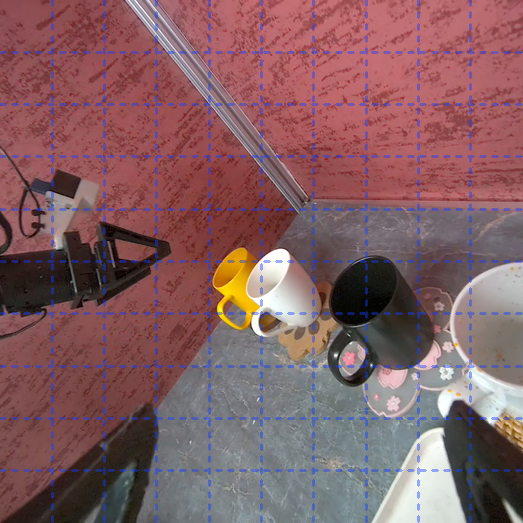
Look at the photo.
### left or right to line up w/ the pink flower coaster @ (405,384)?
right

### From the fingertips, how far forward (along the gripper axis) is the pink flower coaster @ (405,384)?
162 mm

